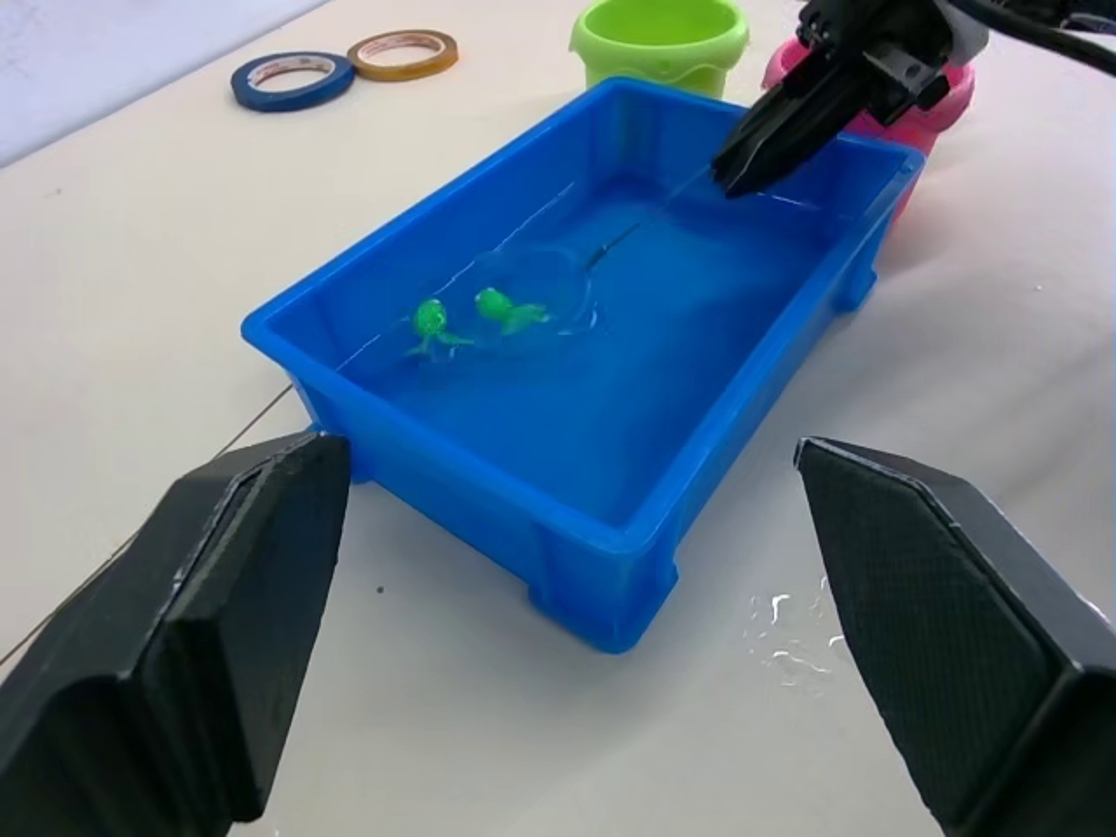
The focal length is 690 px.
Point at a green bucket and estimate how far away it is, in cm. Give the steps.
Location: (700, 51)
Endpoints: (572, 48), (743, 48)
Span in the image = 743 − 572 = 171 px
Real span ≈ 10.0 cm
Distance from the camera = focal length × real span ÷ span in the image = 690 × 10.0 ÷ 171 = 40.4 cm
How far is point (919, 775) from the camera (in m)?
0.072
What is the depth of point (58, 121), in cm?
53.5
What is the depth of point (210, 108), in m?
0.547
